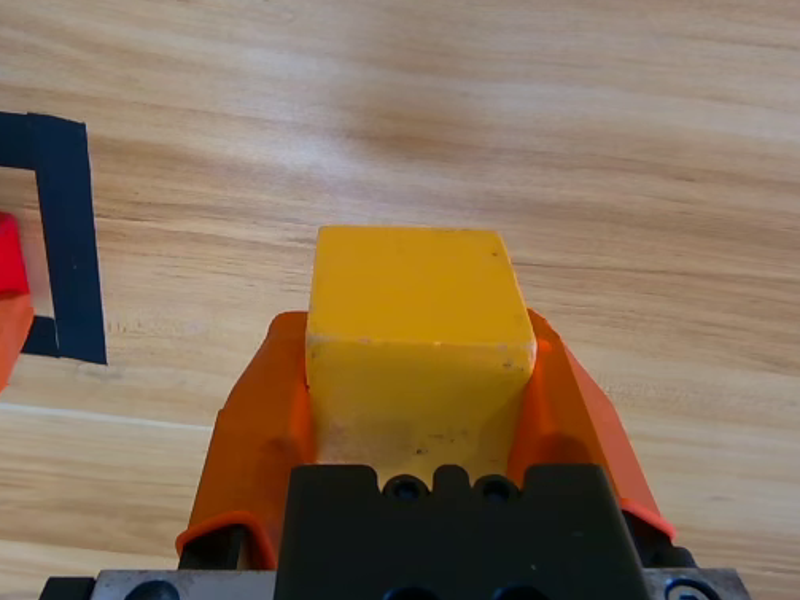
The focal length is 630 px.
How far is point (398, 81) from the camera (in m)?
0.205
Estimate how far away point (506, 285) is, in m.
0.126
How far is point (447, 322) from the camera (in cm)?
11.6
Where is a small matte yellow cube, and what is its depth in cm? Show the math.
Location: (420, 341)
Edge pixels: (307, 353), (532, 358)
Size in the image = sqrt((532 - 307)^2 + (358 - 353)^2) = 225 px
Real size ≈ 4.1 cm
Distance = focal length * real size / size in the image = 630 * 4.1 / 225 = 11.5 cm
